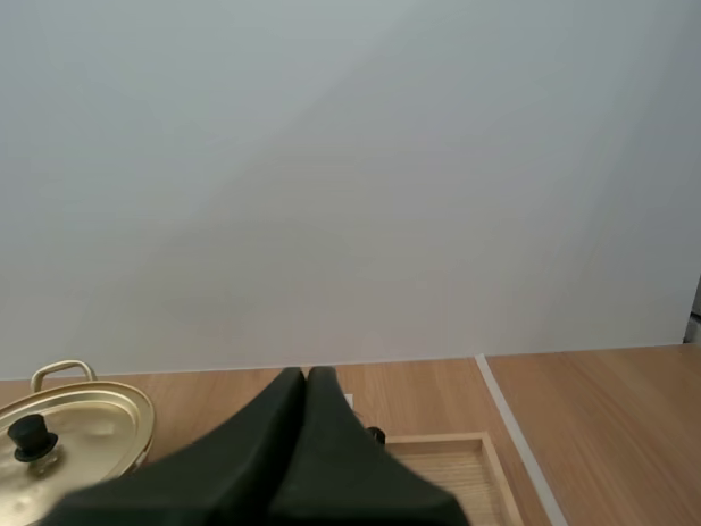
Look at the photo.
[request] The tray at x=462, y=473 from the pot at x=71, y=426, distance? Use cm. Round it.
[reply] 33 centimetres
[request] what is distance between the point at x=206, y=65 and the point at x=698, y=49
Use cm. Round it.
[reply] 47 centimetres
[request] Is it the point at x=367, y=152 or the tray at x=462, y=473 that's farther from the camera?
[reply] the point at x=367, y=152
